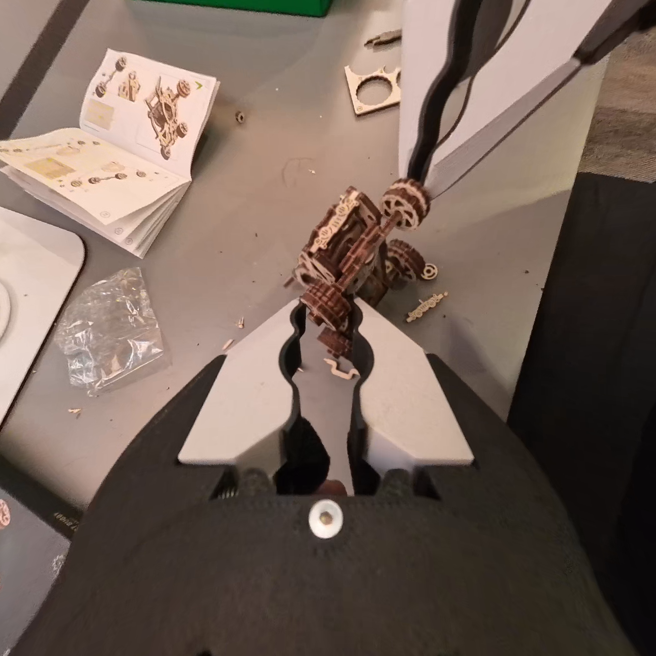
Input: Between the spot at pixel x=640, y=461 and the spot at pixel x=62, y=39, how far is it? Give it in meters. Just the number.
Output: 0.686
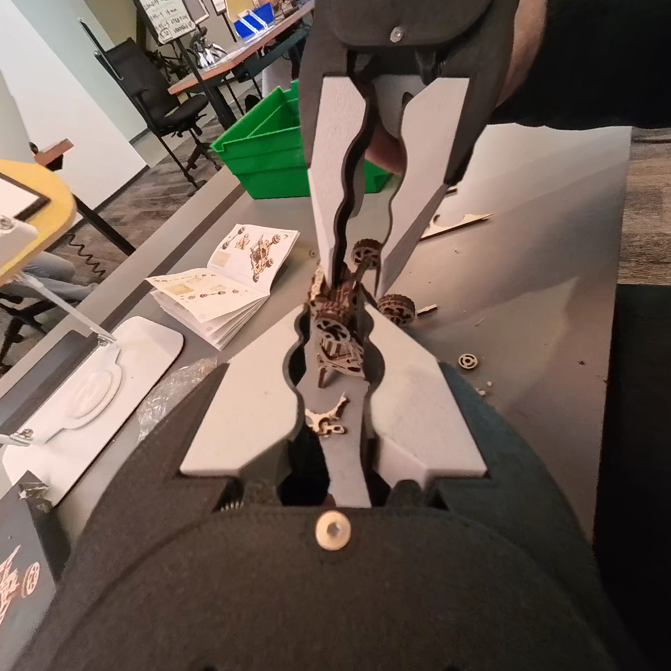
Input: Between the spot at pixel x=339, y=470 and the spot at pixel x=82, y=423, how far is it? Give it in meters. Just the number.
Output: 0.314
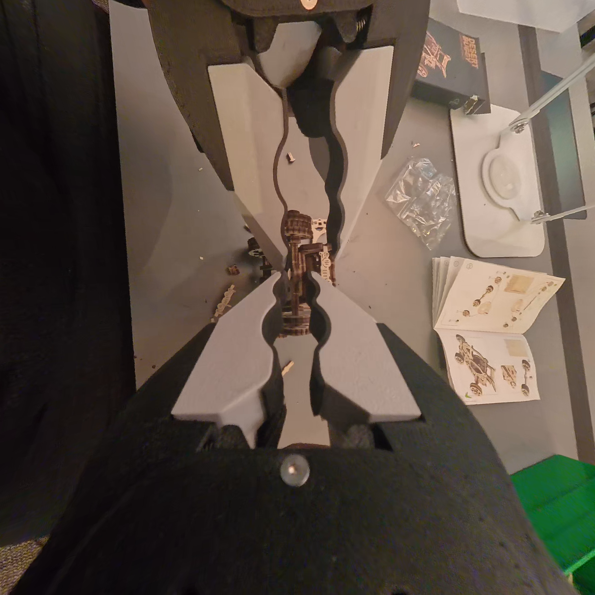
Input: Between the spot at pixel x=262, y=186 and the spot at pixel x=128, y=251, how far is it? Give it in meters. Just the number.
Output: 0.156
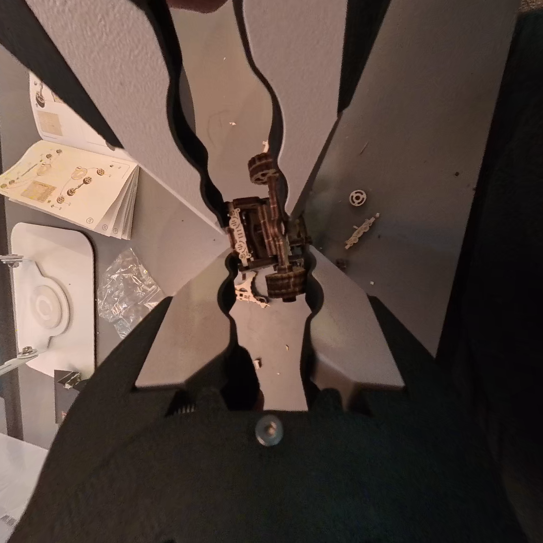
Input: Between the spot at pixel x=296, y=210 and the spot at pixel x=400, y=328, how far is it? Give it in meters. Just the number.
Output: 0.067
